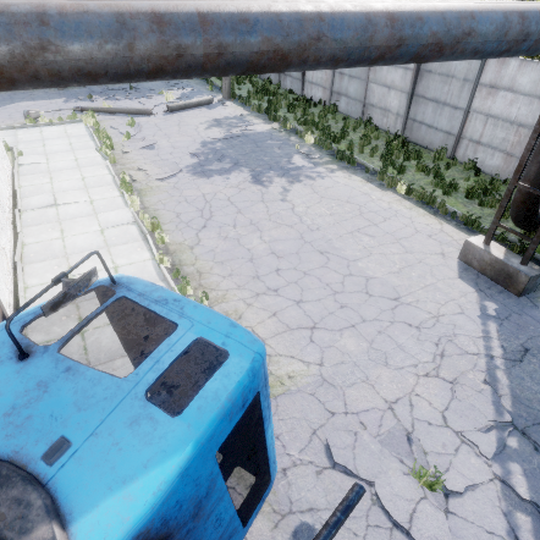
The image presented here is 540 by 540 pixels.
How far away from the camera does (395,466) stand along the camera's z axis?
5.67m

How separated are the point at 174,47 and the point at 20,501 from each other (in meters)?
3.47

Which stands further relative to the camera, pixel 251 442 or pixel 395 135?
pixel 395 135

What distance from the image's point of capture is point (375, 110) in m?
19.6

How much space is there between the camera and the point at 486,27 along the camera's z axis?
4.80 metres

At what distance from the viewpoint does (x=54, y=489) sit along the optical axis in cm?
228

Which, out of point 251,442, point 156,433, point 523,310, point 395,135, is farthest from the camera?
point 395,135

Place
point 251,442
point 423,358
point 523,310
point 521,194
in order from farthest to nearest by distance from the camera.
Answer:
point 521,194, point 523,310, point 423,358, point 251,442

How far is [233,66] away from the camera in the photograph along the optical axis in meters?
3.69

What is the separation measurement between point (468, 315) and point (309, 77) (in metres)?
19.5

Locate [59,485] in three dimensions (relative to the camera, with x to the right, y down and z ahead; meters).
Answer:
(-1.30, 1.33, 2.29)

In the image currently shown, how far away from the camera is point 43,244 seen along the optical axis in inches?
397

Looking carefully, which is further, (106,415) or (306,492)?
(306,492)

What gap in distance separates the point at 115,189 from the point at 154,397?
37.4 feet

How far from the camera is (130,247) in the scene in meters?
10.2

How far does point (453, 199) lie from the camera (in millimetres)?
13364

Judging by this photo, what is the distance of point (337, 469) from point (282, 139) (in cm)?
1506

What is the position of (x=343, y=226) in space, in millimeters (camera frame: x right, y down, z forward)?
(2129, -1231, 11559)

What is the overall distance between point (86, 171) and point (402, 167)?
11579mm

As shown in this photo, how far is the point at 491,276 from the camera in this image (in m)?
9.62

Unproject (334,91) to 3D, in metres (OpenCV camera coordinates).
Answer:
(3.44, -9.67, 22.02)

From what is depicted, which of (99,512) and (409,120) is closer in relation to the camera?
(99,512)

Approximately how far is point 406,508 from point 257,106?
20372mm
